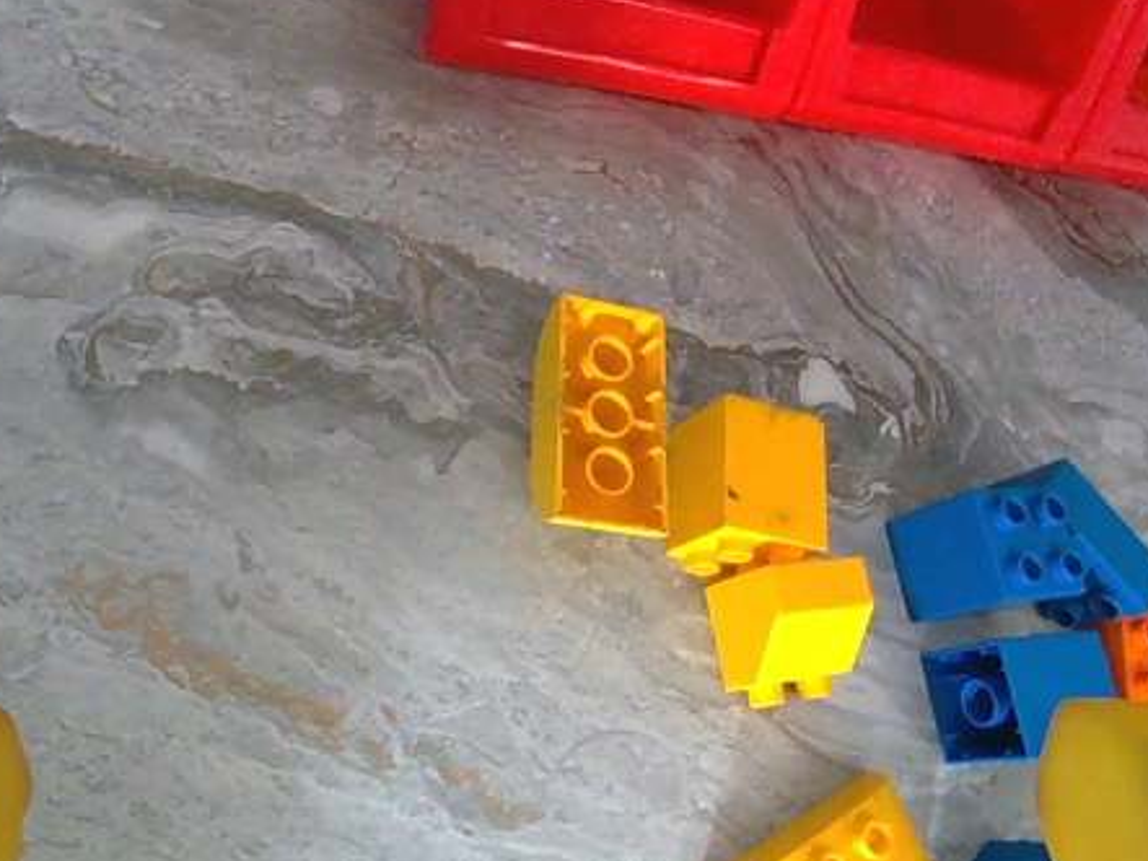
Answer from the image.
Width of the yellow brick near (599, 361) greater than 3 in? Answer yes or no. No
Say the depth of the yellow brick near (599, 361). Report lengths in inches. About 11.1 in
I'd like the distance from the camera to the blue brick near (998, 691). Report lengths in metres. About 0.282 m
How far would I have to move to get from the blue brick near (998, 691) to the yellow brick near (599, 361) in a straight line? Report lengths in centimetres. About 14.5 cm
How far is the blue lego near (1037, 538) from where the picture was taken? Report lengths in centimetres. About 29.1 cm
